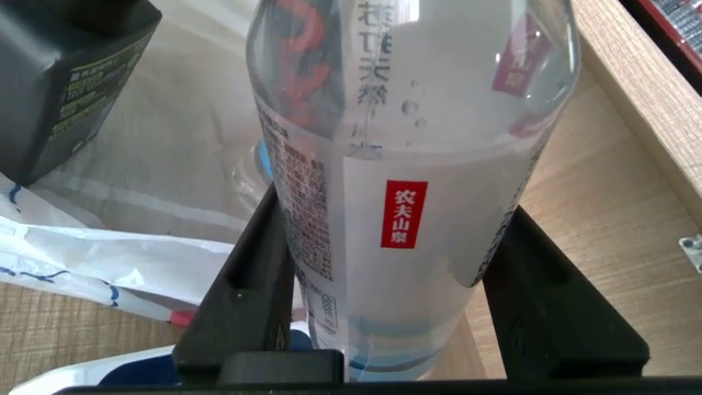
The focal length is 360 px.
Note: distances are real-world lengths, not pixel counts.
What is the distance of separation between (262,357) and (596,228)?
1.109 feet

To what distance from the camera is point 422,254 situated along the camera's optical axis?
2.92 inches

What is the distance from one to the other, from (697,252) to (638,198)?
0.163 ft

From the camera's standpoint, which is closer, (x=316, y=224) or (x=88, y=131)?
(x=316, y=224)

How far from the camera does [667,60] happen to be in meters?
0.214

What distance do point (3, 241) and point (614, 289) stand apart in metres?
0.396

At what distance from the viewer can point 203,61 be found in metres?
0.297

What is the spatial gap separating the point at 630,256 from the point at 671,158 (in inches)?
3.98

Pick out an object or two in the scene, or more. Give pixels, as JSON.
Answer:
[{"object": "clear plastic bottle", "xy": [411, 165]}]

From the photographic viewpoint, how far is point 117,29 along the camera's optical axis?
0.448 ft

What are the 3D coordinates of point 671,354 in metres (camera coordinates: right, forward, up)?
(0.241, 0.267, -0.120)

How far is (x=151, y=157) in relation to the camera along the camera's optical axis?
23.2cm

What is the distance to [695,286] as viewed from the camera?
23.7cm

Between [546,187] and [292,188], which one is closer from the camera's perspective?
[292,188]

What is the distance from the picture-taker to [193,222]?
9.08 inches

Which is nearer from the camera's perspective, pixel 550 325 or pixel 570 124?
pixel 550 325

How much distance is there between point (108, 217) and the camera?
19.6 cm

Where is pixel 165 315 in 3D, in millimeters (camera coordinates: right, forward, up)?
(-91, 175, -59)
